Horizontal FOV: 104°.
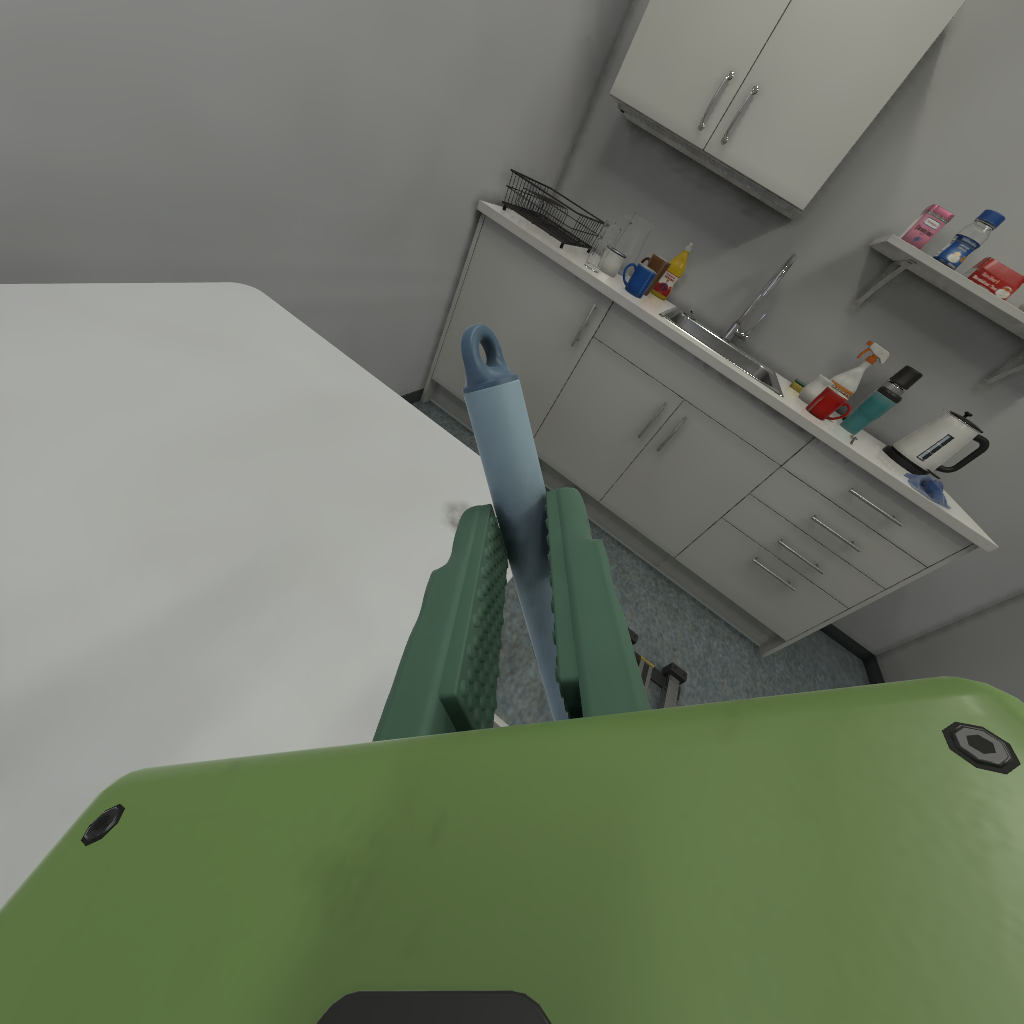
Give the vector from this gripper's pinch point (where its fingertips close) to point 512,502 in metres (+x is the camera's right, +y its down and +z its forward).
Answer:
(-0.005, 0.000, -0.024)

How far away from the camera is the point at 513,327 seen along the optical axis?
65.66 inches

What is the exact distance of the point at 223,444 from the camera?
0.457 meters

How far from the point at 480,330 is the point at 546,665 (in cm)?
11.4

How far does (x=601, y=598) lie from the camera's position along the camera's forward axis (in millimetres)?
78

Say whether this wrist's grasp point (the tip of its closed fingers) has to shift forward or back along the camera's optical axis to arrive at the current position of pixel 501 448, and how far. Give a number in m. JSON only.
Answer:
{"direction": "back", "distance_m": 0.030}

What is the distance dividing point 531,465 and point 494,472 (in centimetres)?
1.2

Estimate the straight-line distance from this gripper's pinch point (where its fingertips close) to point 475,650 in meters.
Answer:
0.072

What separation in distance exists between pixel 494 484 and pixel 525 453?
14mm

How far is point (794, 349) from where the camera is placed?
1.739 metres

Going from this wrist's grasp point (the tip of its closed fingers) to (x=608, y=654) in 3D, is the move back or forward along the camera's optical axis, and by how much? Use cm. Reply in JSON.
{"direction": "back", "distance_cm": 8.0}

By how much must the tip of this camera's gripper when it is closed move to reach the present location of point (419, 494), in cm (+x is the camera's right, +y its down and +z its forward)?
(-13.2, -2.1, 39.3)

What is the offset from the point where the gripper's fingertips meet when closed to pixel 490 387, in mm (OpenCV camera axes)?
(-11, -32, -35)

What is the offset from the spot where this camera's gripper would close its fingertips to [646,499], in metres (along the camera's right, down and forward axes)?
(0.591, -0.052, 1.605)

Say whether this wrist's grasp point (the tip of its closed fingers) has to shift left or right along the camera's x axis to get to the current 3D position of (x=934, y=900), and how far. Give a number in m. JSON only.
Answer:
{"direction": "right", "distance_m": 0.024}

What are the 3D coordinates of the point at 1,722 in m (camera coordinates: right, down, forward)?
(-0.321, 0.132, 0.248)

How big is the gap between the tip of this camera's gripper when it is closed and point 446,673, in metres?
0.083

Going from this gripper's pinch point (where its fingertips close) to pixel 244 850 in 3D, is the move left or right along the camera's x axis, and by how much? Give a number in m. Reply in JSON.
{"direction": "left", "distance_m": 0.034}

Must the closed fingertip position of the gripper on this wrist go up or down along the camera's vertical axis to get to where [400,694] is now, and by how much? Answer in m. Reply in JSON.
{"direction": "down", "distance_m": 0.036}

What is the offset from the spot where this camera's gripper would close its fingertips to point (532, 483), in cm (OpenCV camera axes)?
(0.1, -0.5, -2.4)
